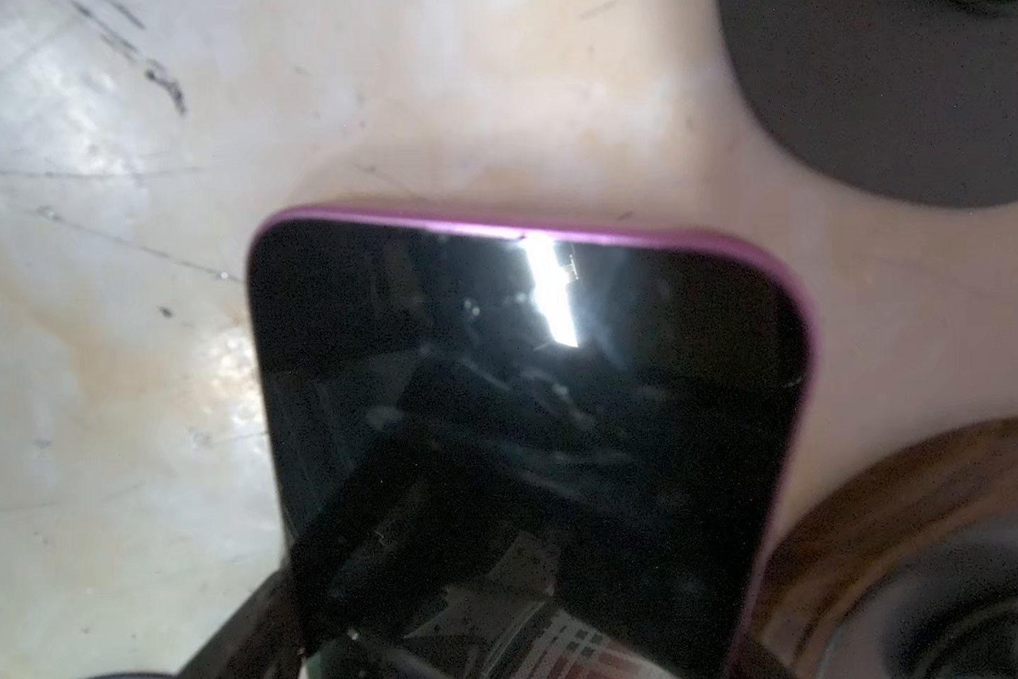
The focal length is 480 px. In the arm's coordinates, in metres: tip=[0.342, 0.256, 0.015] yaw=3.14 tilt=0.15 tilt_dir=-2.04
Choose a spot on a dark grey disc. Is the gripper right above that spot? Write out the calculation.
Dark grey disc: pixel (938, 103)
Spot straight below the gripper: (467, 586)
Gap right in the picture ≈ 0.069 m
Gap up in the picture ≈ 0.085 m
Picture right, in the arm's axes = (cos(yaw), sin(yaw)) = (cos(3.14), sin(3.14)) = (-1.000, 0.002)
Picture up, in the arm's axes = (-sin(yaw), cos(yaw)) = (-0.002, -1.000)
Move = gap right * picture right + gap up * picture up = 0.069 * (-1.000, 0.002) + 0.085 * (-0.002, -1.000) = (-0.069, -0.085) m
Target = tip + move = (0.342, 0.256) + (-0.069, -0.085) = (0.273, 0.171) m
Distance to move = sqrt((-0.069)^2 + (-0.085)^2) = 0.109 m
Lined up (within 0.02 m)? 0.109 >= 0.02, so no
